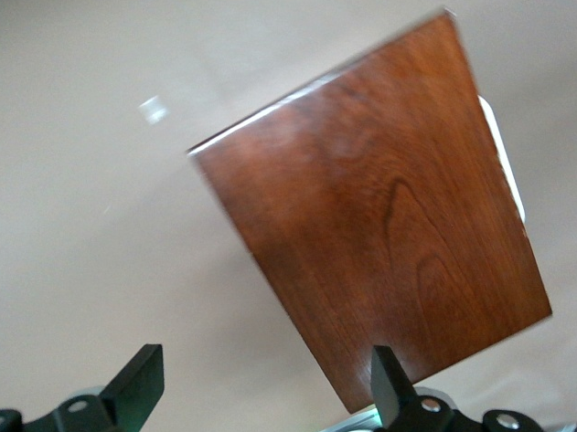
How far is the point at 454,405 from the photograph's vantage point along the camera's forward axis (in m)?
0.674

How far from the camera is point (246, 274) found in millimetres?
571

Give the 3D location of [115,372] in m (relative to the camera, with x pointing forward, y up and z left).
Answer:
(0.601, -0.268, 0.297)

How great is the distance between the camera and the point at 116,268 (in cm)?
55.5

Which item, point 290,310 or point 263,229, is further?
point 290,310

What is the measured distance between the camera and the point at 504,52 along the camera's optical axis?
50.7cm

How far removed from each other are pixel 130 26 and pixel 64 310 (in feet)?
1.451

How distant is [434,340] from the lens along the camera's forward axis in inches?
15.07

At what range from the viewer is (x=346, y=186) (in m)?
0.332

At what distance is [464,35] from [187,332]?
62.2 cm

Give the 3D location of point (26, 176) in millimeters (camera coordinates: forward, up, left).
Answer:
(511, 57, 379)

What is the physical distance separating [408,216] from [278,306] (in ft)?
1.042

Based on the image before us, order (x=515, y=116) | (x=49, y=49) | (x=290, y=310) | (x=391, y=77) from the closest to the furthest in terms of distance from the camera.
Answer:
(x=391, y=77), (x=290, y=310), (x=49, y=49), (x=515, y=116)

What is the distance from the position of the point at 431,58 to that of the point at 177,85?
0.337 m

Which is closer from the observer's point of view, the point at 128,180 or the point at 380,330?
the point at 380,330

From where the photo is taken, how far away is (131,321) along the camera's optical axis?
580 millimetres

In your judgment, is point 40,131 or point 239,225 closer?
point 239,225

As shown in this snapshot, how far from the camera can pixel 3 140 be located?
0.496 meters

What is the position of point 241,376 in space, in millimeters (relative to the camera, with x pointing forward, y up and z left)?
(619, -284, 82)

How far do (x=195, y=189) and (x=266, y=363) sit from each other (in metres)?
0.325

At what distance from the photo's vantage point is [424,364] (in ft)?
1.279

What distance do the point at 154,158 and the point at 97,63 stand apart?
143 mm

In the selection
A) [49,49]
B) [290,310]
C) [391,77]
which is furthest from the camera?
[49,49]
